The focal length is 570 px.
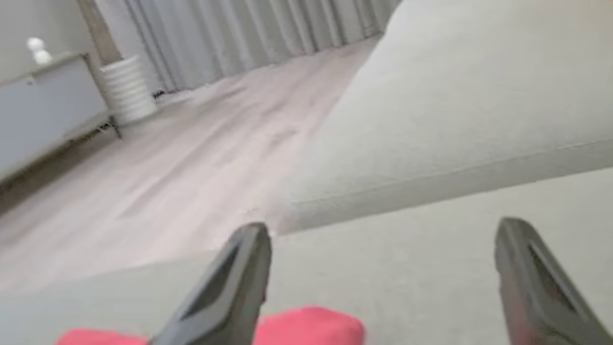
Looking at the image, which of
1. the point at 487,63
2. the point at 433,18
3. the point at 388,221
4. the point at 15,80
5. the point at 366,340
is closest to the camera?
the point at 366,340

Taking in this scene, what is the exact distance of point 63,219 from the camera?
7.034ft

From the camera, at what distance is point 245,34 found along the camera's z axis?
12.902 ft

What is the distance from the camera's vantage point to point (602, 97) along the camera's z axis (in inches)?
22.54

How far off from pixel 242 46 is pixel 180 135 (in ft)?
4.497

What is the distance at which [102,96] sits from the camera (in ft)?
10.362

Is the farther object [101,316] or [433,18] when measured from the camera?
[433,18]

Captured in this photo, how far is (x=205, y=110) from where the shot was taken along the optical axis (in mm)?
3137

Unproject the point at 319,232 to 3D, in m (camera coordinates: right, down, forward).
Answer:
(0.011, 0.049, 0.464)

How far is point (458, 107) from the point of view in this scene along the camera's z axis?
0.664 metres

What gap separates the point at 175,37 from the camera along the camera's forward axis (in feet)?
13.352

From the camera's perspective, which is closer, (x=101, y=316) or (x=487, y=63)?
(x=101, y=316)

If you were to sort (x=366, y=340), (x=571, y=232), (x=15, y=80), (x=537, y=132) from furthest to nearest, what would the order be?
(x=15, y=80)
(x=537, y=132)
(x=571, y=232)
(x=366, y=340)

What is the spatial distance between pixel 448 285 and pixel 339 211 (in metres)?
0.314

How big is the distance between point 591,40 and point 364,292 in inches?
23.75

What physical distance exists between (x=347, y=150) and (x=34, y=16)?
3131 mm

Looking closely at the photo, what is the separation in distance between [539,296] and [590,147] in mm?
511

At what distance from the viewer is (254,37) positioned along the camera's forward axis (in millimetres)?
3921

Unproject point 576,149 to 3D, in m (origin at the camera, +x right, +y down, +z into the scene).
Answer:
(0.267, -0.023, 0.532)

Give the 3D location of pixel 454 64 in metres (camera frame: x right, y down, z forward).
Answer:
(0.222, -0.162, 0.832)

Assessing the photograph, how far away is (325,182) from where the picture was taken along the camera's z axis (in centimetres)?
65.0

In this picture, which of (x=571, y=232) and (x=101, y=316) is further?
(x=101, y=316)

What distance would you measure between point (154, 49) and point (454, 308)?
4120 millimetres
